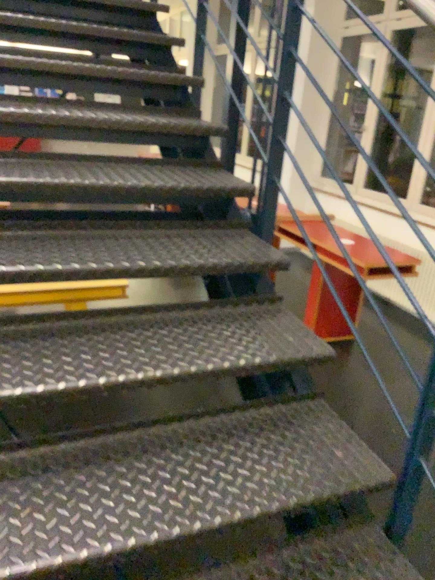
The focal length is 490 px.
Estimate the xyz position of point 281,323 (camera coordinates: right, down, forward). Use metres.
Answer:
(0.19, 0.12, 1.48)

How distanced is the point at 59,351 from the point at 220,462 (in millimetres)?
467

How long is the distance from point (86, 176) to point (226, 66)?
823mm

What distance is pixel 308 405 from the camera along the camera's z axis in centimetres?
138

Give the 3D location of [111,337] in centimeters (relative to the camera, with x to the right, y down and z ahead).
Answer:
(-28, 14, 128)

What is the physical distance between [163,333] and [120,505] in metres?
0.47

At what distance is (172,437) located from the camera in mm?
1199

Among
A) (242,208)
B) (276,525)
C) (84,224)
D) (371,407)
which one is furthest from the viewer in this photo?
(371,407)

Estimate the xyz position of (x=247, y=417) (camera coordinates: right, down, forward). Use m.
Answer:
(0.08, 0.36, 1.32)

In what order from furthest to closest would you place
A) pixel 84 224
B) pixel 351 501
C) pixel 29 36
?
1. pixel 29 36
2. pixel 84 224
3. pixel 351 501

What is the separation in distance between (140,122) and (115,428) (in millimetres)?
1145

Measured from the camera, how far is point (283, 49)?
1647mm

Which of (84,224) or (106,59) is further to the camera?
(106,59)

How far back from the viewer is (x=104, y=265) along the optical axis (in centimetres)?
137

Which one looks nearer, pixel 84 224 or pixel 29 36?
pixel 84 224

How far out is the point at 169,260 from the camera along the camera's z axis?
1418mm

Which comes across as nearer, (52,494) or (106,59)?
(52,494)

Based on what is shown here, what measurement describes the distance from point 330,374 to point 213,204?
2.15m

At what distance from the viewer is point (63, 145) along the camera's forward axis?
1730mm

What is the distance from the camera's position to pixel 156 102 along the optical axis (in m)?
2.11

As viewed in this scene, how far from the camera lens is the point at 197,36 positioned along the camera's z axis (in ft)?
7.36

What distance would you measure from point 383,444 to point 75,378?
225 centimetres

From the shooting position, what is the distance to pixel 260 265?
152 centimetres
